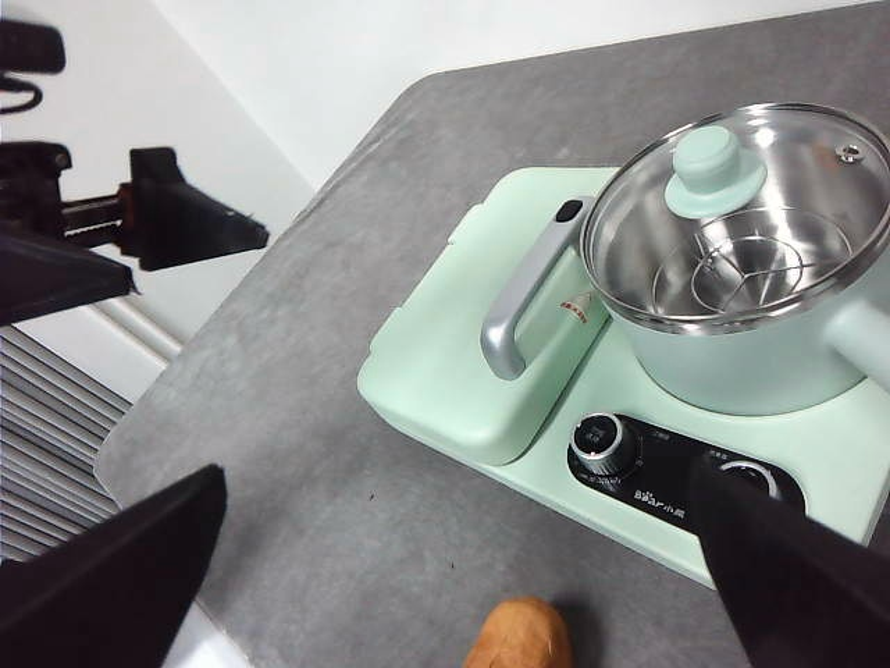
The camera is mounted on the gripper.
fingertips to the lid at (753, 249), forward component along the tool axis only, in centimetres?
roughly 23.0 cm

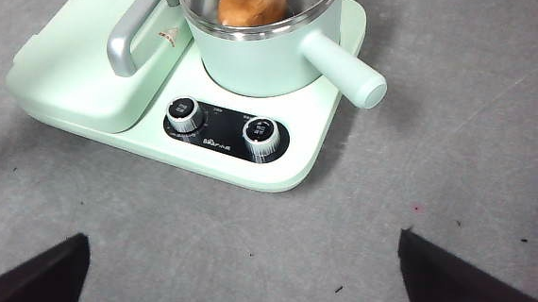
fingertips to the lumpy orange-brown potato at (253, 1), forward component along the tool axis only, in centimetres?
roughly 31.4 cm

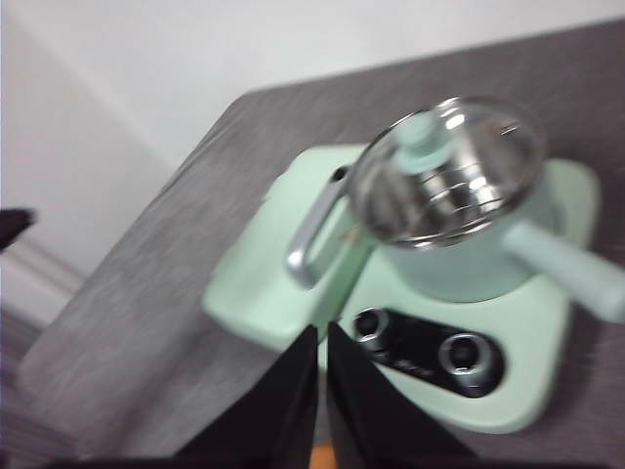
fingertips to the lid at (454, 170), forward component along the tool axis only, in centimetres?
roughly 24.5 cm

